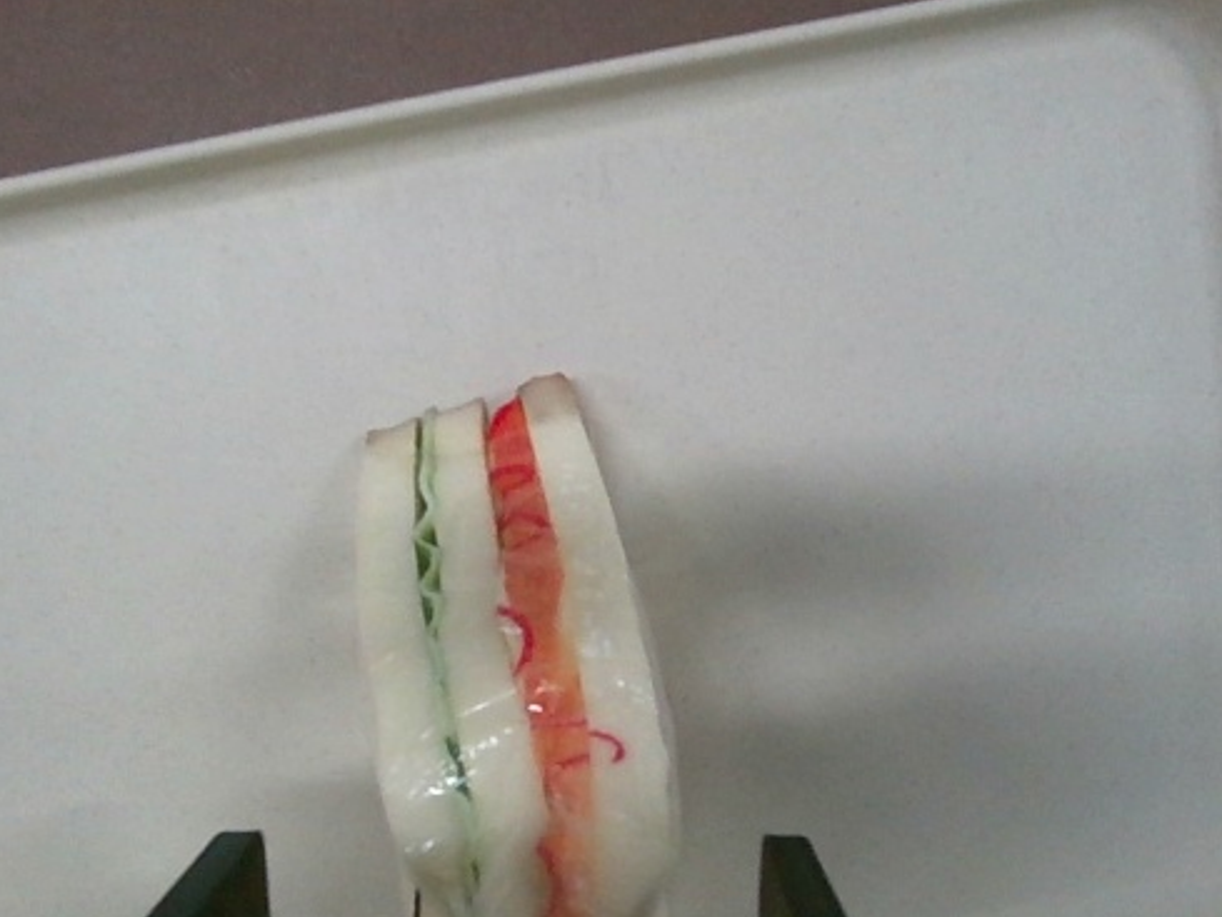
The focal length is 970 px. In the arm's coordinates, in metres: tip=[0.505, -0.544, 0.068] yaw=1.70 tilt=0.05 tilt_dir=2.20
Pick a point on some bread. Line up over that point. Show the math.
Bread: pixel (506, 885)
Spot straight below the gripper: (519, 860)
Error right in the picture ~ -0.001 m
Error up in the picture ~ 0.004 m
Picture right, in the arm's axes = (cos(yaw), sin(yaw)) = (cos(1.70), sin(1.70)) = (-0.129, 0.992)
Picture up, in the arm's axes = (-sin(yaw), cos(yaw)) = (-0.992, -0.129)
Move = error right * picture right + error up * picture up = -0.001 * (-0.129, 0.992) + 0.004 * (-0.992, -0.129) = (-0.004, -0.002) m
Target = tip + move = (0.505, -0.544) + (-0.004, -0.002) = (0.501, -0.546) m
Distance to move = sqrt((-0.004)**2 + (-0.002)**2) = 0.004 m
Lined up to begin with (within 0.02 m)? 0.004 < 0.02, so yes
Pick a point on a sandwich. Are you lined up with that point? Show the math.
Sandwich: pixel (521, 740)
Spot straight below the gripper: (519, 860)
Error right in the picture ~ 0.001 m
Error up in the picture ~ 0.023 m
Picture right, in the arm's axes = (cos(yaw), sin(yaw)) = (cos(1.70), sin(1.70)) = (-0.129, 0.992)
Picture up, in the arm's axes = (-sin(yaw), cos(yaw)) = (-0.992, -0.129)
Move = error right * picture right + error up * picture up = 0.001 * (-0.129, 0.992) + 0.023 * (-0.992, -0.129) = (-0.023, -0.002) m
Target = tip + move = (0.505, -0.544) + (-0.023, -0.002) = (0.482, -0.546) m
Distance to move = sqrt((-0.023)**2 + (-0.002)**2) = 0.023 m
Lined up (within 0.02 m)? 0.023 >= 0.02, so no
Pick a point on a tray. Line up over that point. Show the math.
Tray: pixel (988, 436)
Spot straight below the gripper: (519, 860)
Error right in the picture ~ 0.107 m
Error up in the picture ~ 0.069 m
Picture right, in the arm's axes = (cos(yaw), sin(yaw)) = (cos(1.70), sin(1.70)) = (-0.129, 0.992)
Picture up, in the arm's axes = (-sin(yaw), cos(yaw)) = (-0.992, -0.129)
Move = error right * picture right + error up * picture up = 0.107 * (-0.129, 0.992) + 0.069 * (-0.992, -0.129) = (-0.082, 0.097) m
Target = tip + move = (0.505, -0.544) + (-0.082, 0.097) = (0.423, -0.447) m
Distance to move = sqrt((-0.082)**2 + 0.097**2) = 0.127 m
Lined up to begin with (within 0.02 m)? 0.127 >= 0.02, so no
